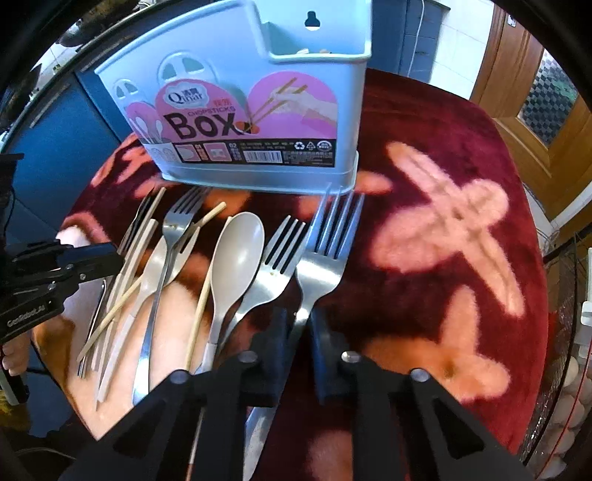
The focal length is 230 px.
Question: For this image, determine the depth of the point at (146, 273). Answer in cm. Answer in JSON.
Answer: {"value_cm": 13.3}

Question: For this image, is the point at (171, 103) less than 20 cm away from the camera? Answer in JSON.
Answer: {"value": true}

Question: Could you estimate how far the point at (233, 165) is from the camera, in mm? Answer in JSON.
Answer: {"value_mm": 153}

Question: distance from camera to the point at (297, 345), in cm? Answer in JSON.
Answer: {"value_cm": 11.5}

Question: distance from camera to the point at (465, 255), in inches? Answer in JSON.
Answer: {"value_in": 5.1}

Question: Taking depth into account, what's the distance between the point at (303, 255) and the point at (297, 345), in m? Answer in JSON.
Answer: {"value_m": 0.052}

